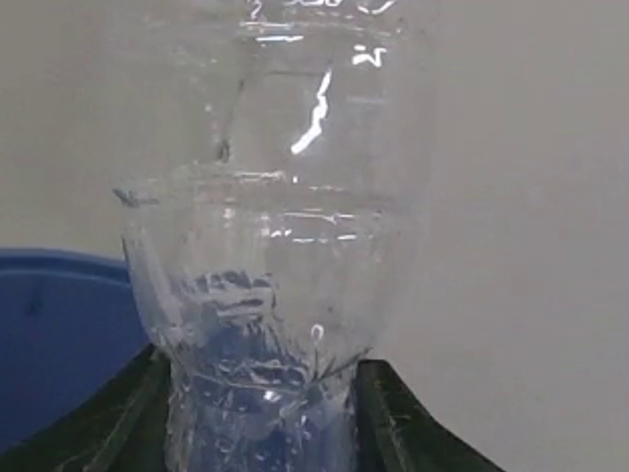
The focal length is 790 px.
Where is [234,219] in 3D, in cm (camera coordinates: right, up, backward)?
(-1.5, 0.3, -15.2)

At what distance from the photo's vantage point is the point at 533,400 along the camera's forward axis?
1.810 ft

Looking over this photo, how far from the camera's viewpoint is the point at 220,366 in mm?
141

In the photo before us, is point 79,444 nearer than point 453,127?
Yes

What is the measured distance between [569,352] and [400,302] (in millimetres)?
135

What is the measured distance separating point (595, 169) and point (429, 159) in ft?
0.399

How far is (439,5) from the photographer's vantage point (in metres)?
0.561

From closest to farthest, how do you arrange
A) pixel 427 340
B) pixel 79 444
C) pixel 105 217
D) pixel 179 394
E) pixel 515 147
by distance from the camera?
pixel 79 444, pixel 179 394, pixel 515 147, pixel 427 340, pixel 105 217

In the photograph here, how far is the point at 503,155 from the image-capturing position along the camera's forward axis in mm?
544

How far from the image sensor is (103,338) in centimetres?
39.4

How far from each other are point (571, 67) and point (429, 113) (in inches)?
4.20

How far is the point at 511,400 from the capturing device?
56.2cm

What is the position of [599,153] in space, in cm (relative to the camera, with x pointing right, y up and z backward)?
(18.0, 5.1, -50.4)

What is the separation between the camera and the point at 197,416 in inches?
5.42

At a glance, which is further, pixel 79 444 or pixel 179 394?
pixel 179 394

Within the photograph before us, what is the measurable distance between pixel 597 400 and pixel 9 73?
0.440m

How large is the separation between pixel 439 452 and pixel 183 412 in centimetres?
5.7

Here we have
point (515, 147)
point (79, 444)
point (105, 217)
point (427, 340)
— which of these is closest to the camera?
point (79, 444)

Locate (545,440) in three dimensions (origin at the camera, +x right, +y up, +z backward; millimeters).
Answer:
(163, -145, -549)

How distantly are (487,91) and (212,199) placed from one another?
1.394ft

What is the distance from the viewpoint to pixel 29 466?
88 millimetres

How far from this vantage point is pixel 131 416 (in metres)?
0.106
